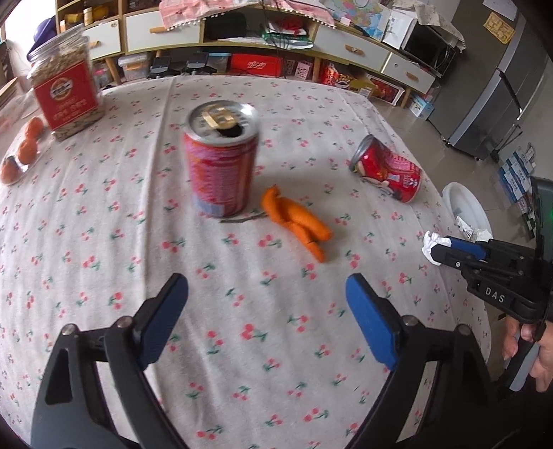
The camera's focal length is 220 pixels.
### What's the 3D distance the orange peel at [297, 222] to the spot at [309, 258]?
roughly 3.2 cm

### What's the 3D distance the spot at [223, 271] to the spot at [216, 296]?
roughly 2.0 cm

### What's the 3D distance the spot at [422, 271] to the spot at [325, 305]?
roughly 12.7 cm

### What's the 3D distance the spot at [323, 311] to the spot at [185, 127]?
roughly 16.3 cm

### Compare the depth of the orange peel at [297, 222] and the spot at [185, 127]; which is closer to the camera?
the spot at [185, 127]

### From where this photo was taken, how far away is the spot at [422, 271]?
roughly 19.9 cm

